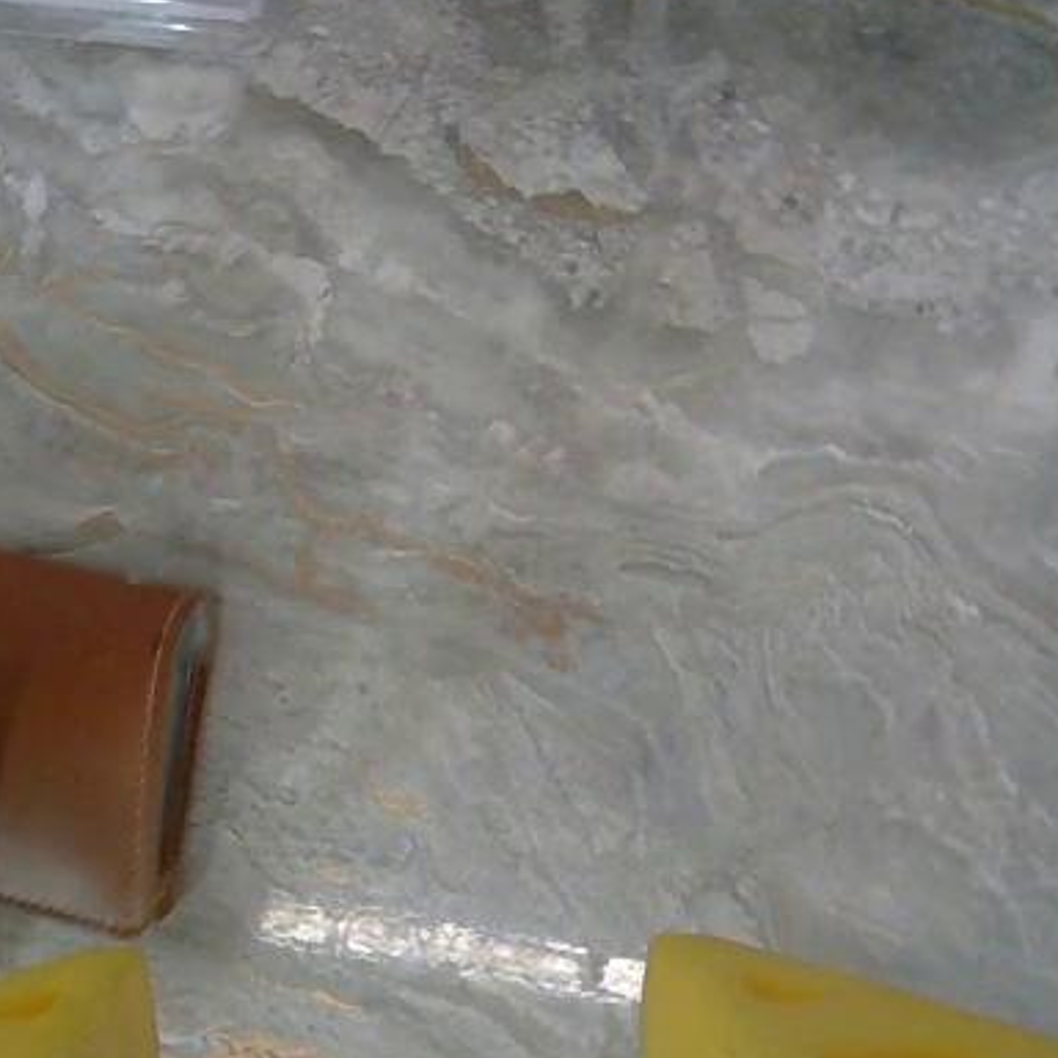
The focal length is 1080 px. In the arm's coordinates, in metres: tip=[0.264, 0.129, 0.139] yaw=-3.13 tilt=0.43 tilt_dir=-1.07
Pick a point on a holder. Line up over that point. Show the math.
Holder: pixel (67, 709)
Spot straight below the gripper: (523, 718)
Offset right in the picture ≈ -0.085 m
Offset up in the picture ≈ 0.006 m
Picture right, in the arm's axes = (cos(yaw), sin(yaw)) = (cos(-3.13), sin(-3.13)) = (-1.000, -0.012)
Picture up, in the arm's axes = (-sin(yaw), cos(yaw)) = (0.012, -1.000)
Move = offset right * picture right + offset up * picture up = -0.085 * (-1.000, -0.012) + 0.006 * (0.012, -1.000) = (0.085, -0.005) m
Target = tip + move = (0.264, 0.129) + (0.085, -0.005) = (0.349, 0.124) m
Distance to move = sqrt(0.085^2 + (-0.005)^2) = 0.085 m
Already lined up (within 0.02 m)? 0.085 >= 0.02, so no
